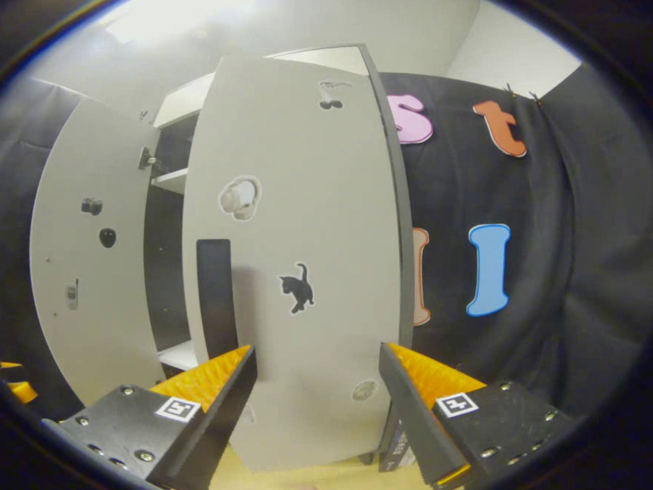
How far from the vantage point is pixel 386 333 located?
28.1 centimetres

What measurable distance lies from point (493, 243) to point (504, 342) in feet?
1.330

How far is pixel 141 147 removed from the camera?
14.47 inches

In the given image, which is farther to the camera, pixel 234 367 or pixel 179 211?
pixel 179 211

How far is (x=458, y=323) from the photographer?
2.072 feet

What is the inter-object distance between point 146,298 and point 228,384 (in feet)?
1.514

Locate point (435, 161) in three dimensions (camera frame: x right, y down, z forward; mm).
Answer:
(344, -296, 647)

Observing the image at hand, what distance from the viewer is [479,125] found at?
0.618 m

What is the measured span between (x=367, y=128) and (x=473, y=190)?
0.519m

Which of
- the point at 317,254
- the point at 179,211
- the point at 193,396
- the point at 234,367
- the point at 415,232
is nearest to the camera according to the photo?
the point at 193,396

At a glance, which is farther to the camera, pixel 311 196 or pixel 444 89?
pixel 444 89

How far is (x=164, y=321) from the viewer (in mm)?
443

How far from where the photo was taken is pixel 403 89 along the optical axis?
67.0cm

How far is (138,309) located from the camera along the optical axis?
0.363 metres

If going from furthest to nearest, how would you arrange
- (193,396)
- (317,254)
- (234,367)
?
(317,254) → (234,367) → (193,396)

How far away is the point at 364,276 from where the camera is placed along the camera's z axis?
277 millimetres

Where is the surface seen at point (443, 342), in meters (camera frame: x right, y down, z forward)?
(0.379, 0.350, 0.638)

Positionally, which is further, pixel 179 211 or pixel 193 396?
pixel 179 211

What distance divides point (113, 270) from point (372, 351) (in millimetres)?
473

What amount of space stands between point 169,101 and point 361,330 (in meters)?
0.745

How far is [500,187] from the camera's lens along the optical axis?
0.608 m

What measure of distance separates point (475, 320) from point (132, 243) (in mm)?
954

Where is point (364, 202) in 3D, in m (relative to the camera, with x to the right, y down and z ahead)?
(0.047, -0.059, 0.284)
